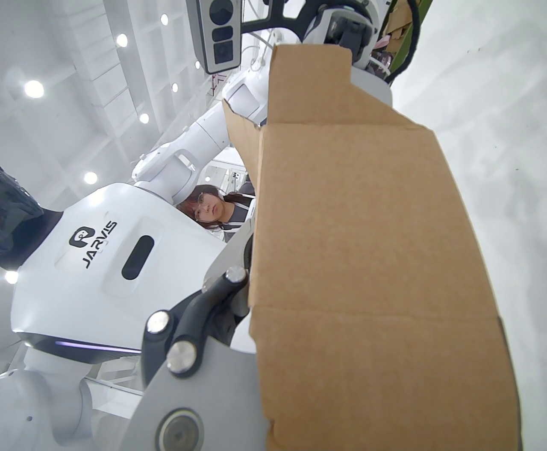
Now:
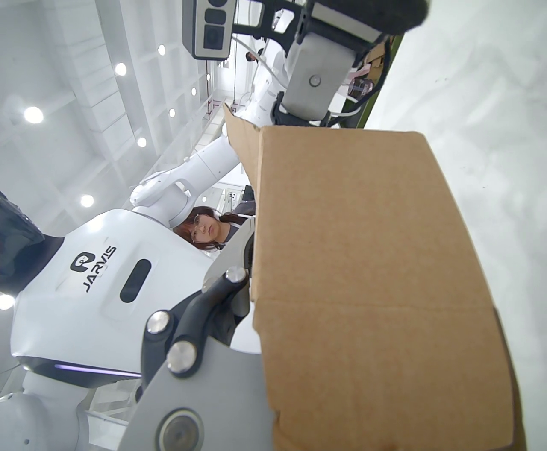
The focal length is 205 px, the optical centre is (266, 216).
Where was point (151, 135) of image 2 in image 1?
[153, 111]
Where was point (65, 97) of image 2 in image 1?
[65, 70]
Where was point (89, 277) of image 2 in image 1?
[88, 253]
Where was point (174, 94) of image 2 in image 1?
[177, 67]
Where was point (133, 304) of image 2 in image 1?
[135, 281]
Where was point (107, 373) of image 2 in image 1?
[110, 349]
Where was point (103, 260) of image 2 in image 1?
[103, 235]
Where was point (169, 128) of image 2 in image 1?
[172, 104]
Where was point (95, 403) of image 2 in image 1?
[101, 372]
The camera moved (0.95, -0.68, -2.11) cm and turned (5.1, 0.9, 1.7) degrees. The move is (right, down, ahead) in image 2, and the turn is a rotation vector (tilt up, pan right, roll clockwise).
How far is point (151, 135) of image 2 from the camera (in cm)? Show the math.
In image 1: (153, 111)
Lens distortion: small
With the camera's turn undone = (153, 111) rotated by (-5.1, -0.9, -1.7) degrees = (151, 136)
Parallax in y = 136 - 135 = 1 px, too small to triangulate
Estimated depth ≈ 490.4 cm
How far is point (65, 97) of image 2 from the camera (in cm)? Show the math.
In image 1: (65, 70)
Lens distortion: too large to triangulate
Estimated depth ≈ 328.2 cm
